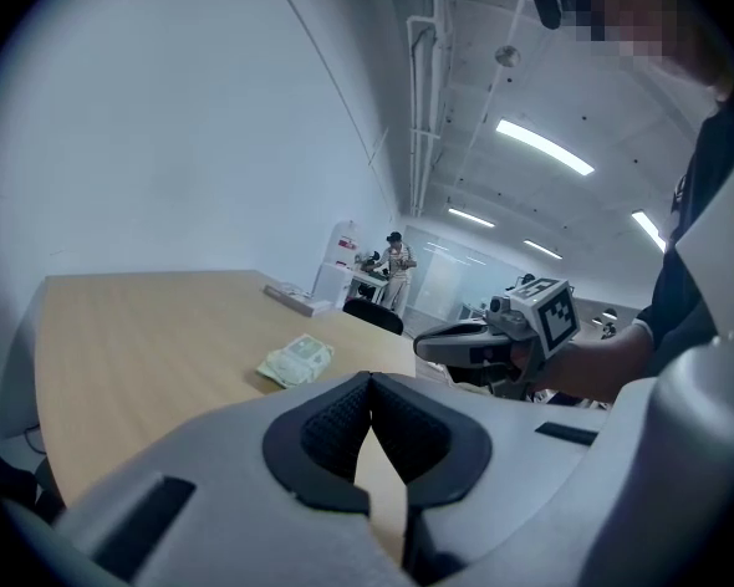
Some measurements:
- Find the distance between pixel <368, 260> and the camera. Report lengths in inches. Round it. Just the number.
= 141
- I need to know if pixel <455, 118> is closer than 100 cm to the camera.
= No
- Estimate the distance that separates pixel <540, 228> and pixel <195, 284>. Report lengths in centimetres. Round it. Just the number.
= 662
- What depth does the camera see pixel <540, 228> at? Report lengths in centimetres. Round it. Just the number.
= 389
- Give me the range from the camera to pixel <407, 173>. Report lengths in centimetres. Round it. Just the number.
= 378
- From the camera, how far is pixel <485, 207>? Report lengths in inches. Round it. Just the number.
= 168
